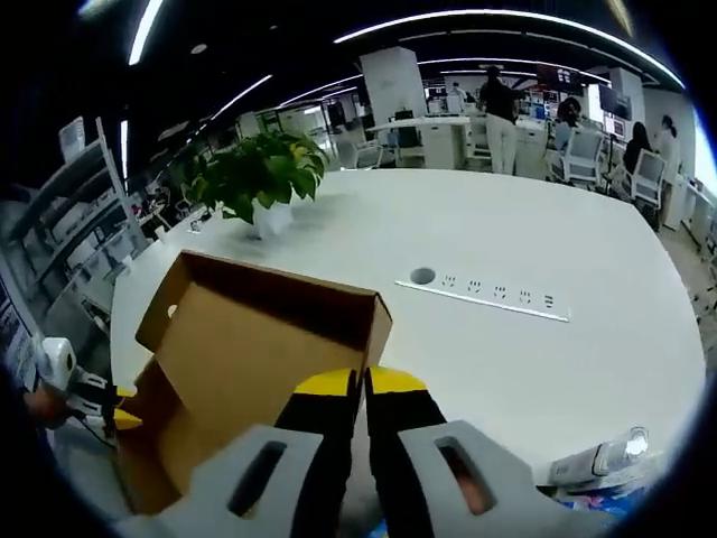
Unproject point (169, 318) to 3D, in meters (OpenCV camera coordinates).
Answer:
(-0.260, 0.074, 0.240)

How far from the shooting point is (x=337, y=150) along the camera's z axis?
15.063 ft

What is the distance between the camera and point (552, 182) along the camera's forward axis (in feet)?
5.575

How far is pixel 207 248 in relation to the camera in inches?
28.07

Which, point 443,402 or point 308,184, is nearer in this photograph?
point 443,402

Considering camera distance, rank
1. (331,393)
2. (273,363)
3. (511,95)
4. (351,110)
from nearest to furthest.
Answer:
(331,393) < (273,363) < (511,95) < (351,110)

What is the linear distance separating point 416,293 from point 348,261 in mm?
157

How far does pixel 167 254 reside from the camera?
0.824 m

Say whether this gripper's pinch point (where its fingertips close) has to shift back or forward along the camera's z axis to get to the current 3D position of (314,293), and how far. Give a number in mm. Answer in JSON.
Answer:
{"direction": "forward", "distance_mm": 33}

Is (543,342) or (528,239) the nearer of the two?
(543,342)

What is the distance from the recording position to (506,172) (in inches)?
77.85

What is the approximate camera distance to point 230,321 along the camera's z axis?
20.5cm

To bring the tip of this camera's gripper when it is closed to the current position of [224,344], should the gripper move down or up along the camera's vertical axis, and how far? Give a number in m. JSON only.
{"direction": "down", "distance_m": 0.021}

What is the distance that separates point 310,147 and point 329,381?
0.593m

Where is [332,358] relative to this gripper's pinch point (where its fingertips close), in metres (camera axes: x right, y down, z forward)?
(-0.030, 0.010, 0.028)

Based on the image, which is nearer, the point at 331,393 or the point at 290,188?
the point at 331,393

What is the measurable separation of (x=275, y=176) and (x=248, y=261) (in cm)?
22.2

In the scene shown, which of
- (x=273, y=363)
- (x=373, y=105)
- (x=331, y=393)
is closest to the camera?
(x=331, y=393)

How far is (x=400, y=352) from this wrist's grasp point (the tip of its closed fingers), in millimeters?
165

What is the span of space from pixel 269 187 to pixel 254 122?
595.0cm

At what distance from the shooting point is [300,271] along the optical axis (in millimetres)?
467

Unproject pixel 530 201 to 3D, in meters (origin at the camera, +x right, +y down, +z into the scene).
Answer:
(0.460, -0.172, 0.498)

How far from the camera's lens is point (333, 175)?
3.336 feet

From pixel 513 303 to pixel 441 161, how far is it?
9.231 ft

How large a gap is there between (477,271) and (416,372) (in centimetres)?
20.1

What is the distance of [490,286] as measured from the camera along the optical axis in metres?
0.324

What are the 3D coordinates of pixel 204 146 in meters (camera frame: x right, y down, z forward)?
(-3.857, -2.959, 4.397)
